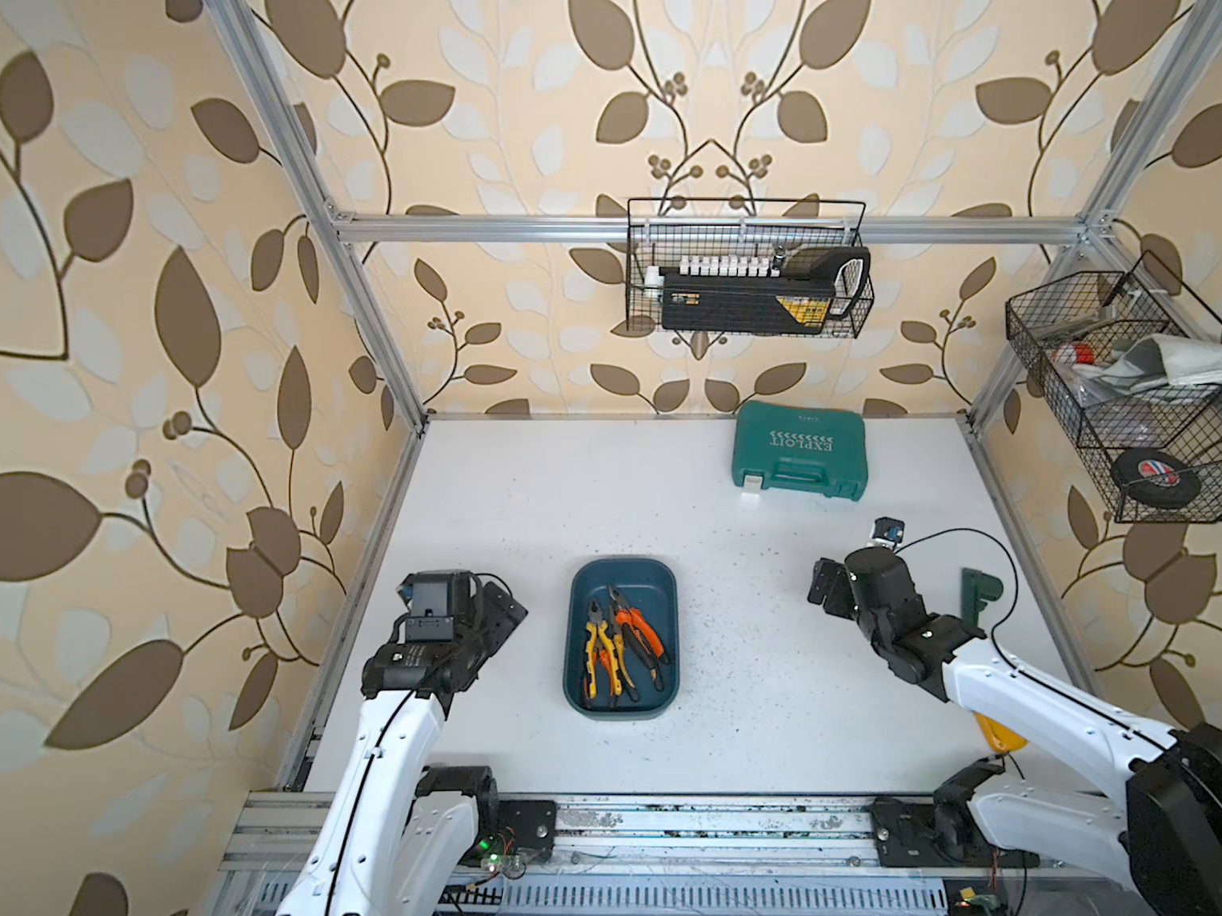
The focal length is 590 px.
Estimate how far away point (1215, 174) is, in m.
0.74
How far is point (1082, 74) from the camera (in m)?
0.79
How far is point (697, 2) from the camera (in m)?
0.74
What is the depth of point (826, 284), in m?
0.85
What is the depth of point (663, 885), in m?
0.72
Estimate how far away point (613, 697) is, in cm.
84.6
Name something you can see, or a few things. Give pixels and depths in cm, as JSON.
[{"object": "large orange handled pliers", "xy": [637, 629], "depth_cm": 91.7}, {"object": "green plastic tool case", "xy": [775, 446], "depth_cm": 112.2}, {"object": "grey cloth", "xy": [1159, 361], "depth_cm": 64.9}, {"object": "aluminium frame post", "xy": [1205, 22], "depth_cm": 72.2}, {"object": "green handled scraper tool", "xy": [977, 589], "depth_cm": 95.9}, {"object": "black yellow tool box", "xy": [798, 300], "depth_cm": 85.3}]
